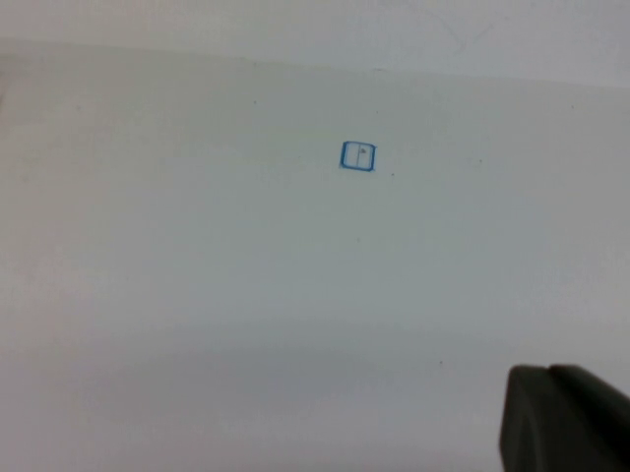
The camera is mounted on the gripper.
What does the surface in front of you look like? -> It is a plain, pale, mostly bare surface with a few tiny specks.
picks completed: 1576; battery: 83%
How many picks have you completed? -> 1576 picks
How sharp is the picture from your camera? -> It is a little soft and hazy, with few crisp details.
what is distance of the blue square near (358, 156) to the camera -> 359 mm.
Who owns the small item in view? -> I can't tell that from the photo.
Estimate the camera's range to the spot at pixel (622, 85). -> 457 mm.
